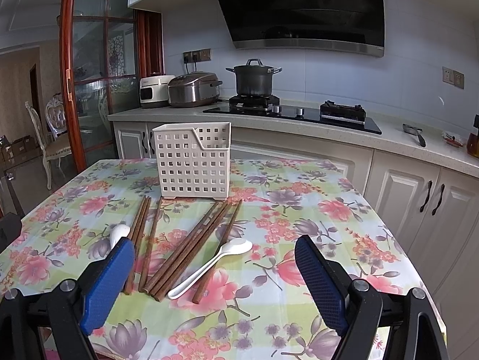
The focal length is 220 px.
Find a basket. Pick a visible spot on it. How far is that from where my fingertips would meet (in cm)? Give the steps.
Where the fingertips would meet: pixel (216, 242), depth ≈ 12.9 cm
Basket: pixel (192, 151), depth ≈ 42.4 cm
Forward = object depth − fingertip depth = 42.4 − 12.9 = 29.5 cm
Right of the fingertips ≈ -4.4 cm
Down from the fingertips ≈ -9.2 cm
Distance = √(forward² + right² + down²) = √(29.5² + (-4.4)² + (-9.2)²) = 31.2 cm
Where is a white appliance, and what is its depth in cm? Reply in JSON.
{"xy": [154, 95], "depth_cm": 138.9}
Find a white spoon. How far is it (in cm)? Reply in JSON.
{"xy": [236, 246], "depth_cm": 31.0}
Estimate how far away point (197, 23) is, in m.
1.381
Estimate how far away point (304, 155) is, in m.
0.799
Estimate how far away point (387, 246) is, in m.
0.291
